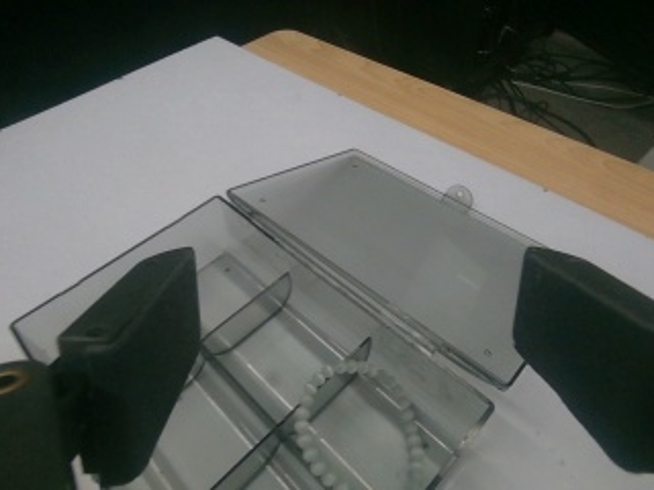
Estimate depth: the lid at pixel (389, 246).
284 millimetres
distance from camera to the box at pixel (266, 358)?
231 millimetres
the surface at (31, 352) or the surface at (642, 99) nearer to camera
the surface at (31, 352)
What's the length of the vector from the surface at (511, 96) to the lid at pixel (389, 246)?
1567 millimetres
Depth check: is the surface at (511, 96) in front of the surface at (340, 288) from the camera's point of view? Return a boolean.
false
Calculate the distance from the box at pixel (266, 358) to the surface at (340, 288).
57 millimetres
